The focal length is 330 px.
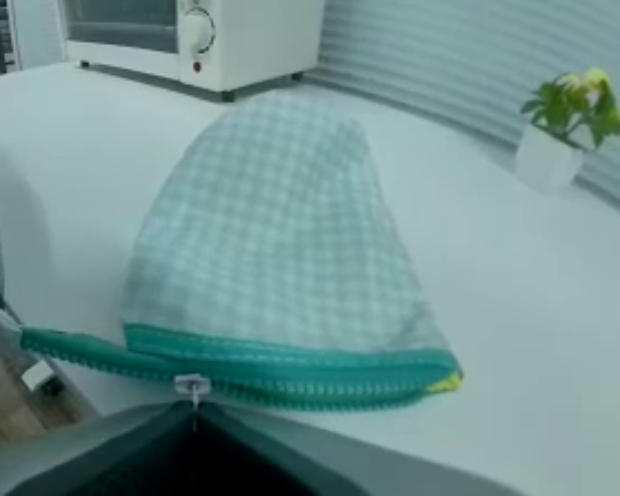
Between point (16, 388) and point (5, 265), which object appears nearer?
point (5, 265)

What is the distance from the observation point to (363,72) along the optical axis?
1.875 feet

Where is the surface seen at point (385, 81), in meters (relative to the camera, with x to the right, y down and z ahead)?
(0.140, -0.280, 0.565)

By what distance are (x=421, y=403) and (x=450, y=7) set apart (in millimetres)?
571

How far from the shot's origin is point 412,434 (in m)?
0.125

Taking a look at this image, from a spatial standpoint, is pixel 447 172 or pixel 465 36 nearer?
pixel 447 172

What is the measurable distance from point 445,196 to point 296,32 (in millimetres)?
332

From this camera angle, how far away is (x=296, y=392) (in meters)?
0.126

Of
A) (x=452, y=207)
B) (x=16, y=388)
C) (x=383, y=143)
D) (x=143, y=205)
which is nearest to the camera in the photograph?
(x=143, y=205)

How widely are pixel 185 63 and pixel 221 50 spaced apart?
0.056m

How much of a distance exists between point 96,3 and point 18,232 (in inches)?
18.36

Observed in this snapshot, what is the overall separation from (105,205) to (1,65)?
2431mm

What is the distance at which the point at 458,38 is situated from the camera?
1.613 feet

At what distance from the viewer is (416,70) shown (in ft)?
1.769

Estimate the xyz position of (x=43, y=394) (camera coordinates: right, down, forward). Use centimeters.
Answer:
(-70.8, 42.6, 68.8)

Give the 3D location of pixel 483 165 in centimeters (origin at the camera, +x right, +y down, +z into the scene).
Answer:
(21.4, -9.7, 41.3)

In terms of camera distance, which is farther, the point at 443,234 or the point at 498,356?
the point at 443,234

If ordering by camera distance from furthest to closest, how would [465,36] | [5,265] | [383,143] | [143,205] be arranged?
[465,36]
[383,143]
[143,205]
[5,265]

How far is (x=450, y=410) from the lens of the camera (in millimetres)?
138

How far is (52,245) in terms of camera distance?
0.492ft

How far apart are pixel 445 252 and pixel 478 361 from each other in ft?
0.289

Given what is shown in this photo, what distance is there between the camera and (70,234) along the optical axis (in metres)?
0.161

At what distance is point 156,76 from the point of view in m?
0.475
